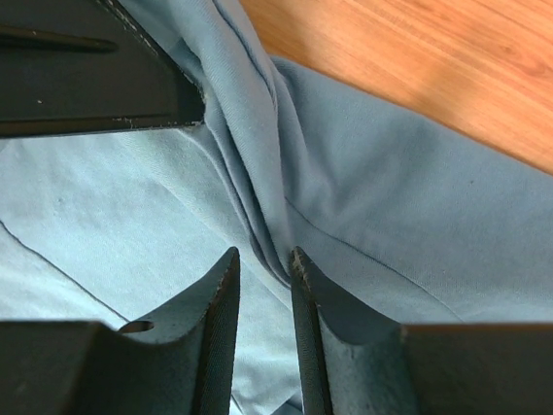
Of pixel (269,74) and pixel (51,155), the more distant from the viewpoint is pixel (51,155).
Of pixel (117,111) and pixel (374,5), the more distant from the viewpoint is pixel (374,5).
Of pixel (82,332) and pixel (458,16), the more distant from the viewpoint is pixel (458,16).
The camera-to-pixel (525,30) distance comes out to 12.7 centimeters.
